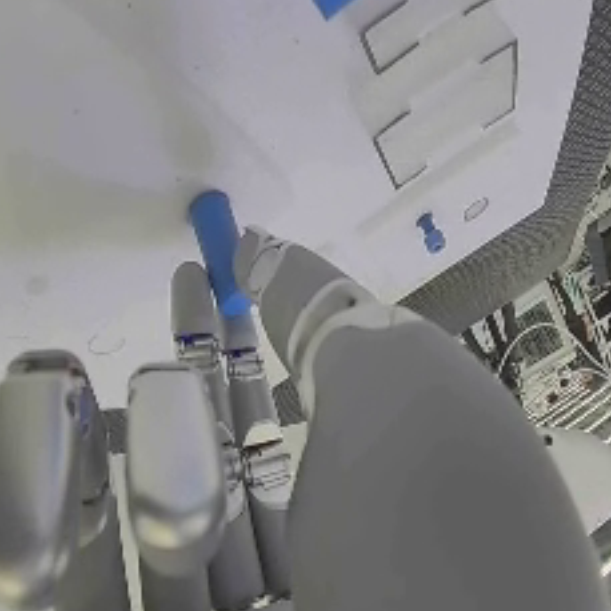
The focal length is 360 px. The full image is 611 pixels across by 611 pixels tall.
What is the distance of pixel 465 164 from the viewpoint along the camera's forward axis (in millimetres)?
204

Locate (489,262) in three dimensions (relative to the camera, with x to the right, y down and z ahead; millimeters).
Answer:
(217, -46, 395)

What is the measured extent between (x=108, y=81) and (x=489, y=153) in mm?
207

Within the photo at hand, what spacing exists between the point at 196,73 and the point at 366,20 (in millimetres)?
59

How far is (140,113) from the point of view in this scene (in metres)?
0.111

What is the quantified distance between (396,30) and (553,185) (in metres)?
0.268

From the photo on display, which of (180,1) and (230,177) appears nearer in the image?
(180,1)

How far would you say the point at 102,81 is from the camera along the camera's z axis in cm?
9.6

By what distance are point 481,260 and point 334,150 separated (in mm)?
278

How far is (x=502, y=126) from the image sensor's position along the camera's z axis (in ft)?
0.613

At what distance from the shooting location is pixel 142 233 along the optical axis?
0.152 meters

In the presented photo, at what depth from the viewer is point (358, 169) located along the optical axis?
17.9cm

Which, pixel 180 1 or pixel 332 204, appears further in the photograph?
pixel 332 204

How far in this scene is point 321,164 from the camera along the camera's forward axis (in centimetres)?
16.7

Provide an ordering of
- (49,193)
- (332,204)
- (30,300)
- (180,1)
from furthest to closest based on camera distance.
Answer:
1. (332,204)
2. (30,300)
3. (49,193)
4. (180,1)

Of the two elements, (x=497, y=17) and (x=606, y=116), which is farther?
(x=606, y=116)

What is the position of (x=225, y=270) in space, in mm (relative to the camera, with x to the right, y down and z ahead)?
(-30, -11, 133)

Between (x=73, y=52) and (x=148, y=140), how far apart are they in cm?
3.8

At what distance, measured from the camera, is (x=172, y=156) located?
0.130 metres

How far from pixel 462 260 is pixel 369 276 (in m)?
0.134

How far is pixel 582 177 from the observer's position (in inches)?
11.74

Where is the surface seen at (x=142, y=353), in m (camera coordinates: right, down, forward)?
(-0.113, 0.024, 0.234)

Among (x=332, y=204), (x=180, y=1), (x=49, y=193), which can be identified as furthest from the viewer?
(x=332, y=204)
